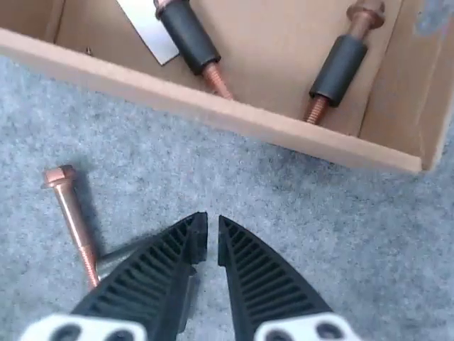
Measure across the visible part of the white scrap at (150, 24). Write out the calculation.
True size ≈ 1.4 cm
Edges: (138, 33), (158, 20)
Size in the image = sqrt((158 - 138)^2 + (33 - 20)^2) = 24 px
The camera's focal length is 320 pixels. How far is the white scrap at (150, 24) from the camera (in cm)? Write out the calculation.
Distance = focal length * true size / size in the image = 320 * 1.4 / 24 = 18.7 cm
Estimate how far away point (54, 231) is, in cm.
18.6
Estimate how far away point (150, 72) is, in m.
0.18
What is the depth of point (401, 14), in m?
0.18
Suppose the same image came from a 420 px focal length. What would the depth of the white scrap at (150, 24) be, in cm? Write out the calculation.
Distance = focal length * true size / size in the image = 420 * 1.4 / 24 = 24.5 cm
